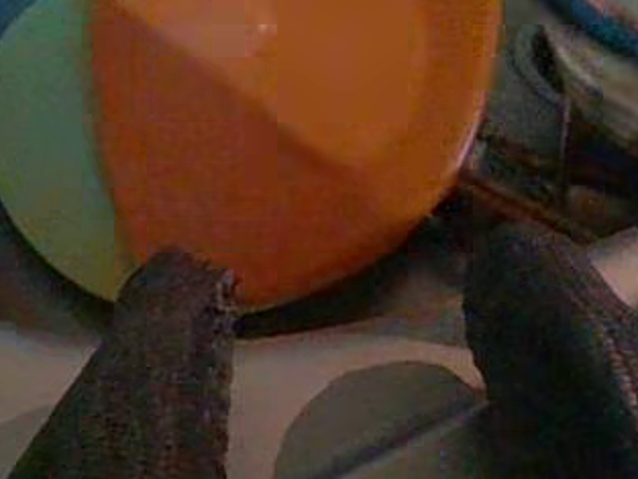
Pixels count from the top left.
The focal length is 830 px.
Question: What's the depth to point 365,151? Answer in cm.
Answer: 28.4cm

Question: In this picture, how far from the camera is the orange plate at 288,37? Answer in cm.
Answer: 30.4cm

Question: Work out how far the green plate at 43,137 is from the camera's viewpoint. Answer in cm.
Answer: 36.3cm

Question: the depth at point 151,92? Answer in cm.
Answer: 31.5cm

Question: i need the depth for point 343,137
Answer in cm.
Answer: 28.9cm

Question: Depth comparison between point 15,221 and point 533,318: which is farther?
Answer: point 15,221

Question: Which is farther from the spot the photo was taken from, point 263,72 or point 563,278?
Answer: point 263,72

Question: How far apart, point to point, are point 343,137 and the green plate at 43,137? Answer in cm.
Answer: 15.2cm

